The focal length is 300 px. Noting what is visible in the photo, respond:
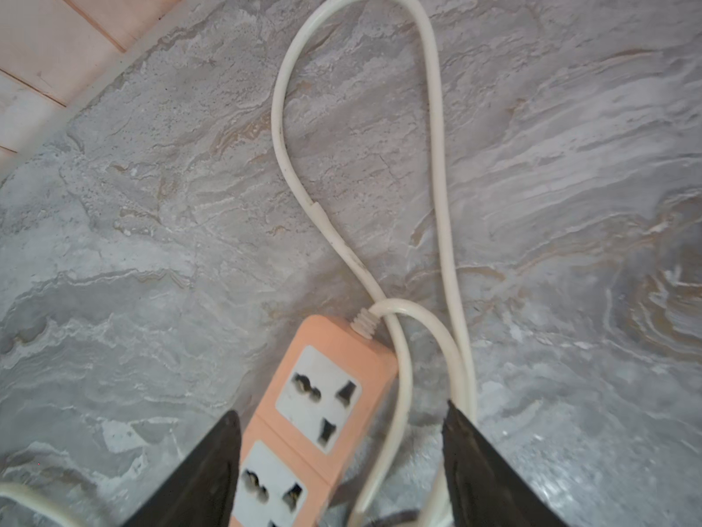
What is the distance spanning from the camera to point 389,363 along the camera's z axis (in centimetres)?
14.3

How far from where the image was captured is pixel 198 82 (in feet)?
0.67

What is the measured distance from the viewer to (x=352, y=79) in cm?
18.4

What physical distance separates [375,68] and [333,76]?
27mm

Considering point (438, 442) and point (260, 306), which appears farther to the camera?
point (260, 306)

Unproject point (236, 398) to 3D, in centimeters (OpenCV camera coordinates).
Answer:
(-7.1, 7.8, 18.2)

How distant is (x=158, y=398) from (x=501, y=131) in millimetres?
261

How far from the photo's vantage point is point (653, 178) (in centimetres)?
15.1

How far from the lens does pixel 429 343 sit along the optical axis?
0.541ft

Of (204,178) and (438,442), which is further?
(204,178)

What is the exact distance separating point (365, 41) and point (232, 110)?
0.10 meters

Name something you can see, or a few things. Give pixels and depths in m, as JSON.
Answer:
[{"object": "power strip", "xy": [328, 337], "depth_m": 0.144}]

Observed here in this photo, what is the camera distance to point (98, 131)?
21.7 cm

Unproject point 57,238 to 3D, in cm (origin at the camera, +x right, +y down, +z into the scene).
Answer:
(-22.3, -1.8, 21.6)

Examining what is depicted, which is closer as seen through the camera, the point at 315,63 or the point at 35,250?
the point at 315,63

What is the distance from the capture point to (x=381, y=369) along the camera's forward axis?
137 mm

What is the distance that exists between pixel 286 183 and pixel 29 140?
0.24m

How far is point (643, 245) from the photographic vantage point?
0.492 feet
